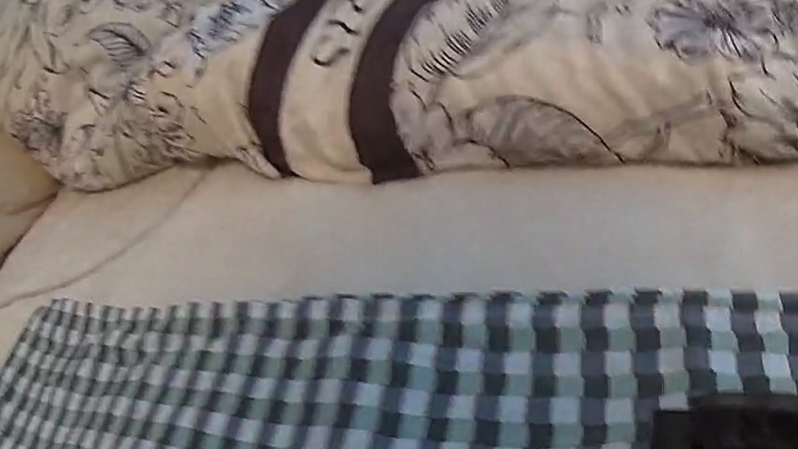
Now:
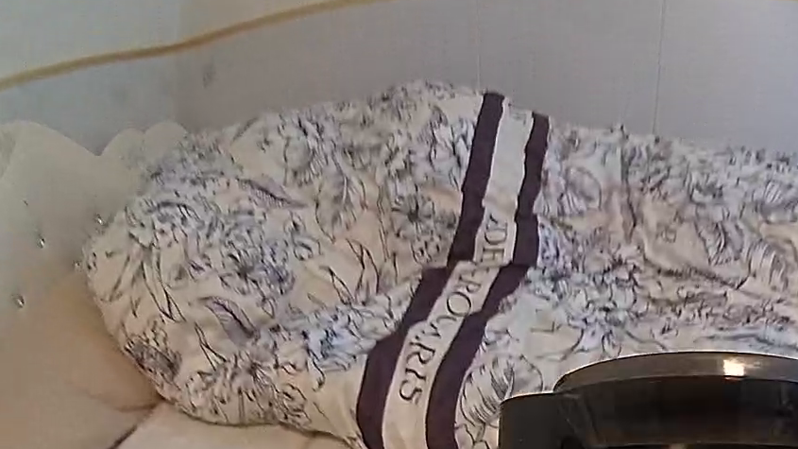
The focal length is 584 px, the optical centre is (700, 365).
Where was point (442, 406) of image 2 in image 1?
[376, 63]
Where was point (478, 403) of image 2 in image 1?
[437, 44]
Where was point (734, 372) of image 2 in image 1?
moved
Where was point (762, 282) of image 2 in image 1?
out of view
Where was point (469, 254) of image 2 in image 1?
out of view
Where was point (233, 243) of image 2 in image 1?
out of view
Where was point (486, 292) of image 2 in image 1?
out of view
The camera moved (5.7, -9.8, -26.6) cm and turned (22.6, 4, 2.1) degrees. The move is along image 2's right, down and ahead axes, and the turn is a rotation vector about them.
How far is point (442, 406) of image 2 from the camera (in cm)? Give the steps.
In image 1: (376, 63)
Lens distortion: too large to triangulate
Depth ≈ 56.5 cm
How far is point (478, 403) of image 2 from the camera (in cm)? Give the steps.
In image 1: (437, 44)
Lens distortion: too large to triangulate
Depth ≈ 56.8 cm
